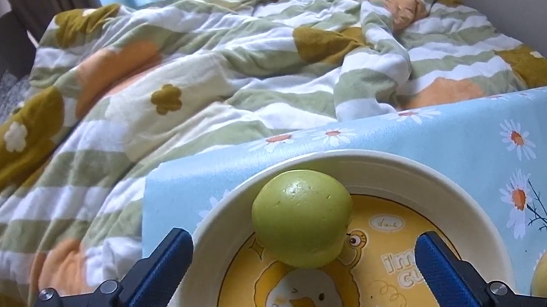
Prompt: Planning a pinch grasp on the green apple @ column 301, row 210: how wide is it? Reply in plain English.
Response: It's about 5.0 cm across.

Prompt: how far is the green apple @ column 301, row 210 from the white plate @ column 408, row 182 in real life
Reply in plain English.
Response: My estimate is 7.8 cm.

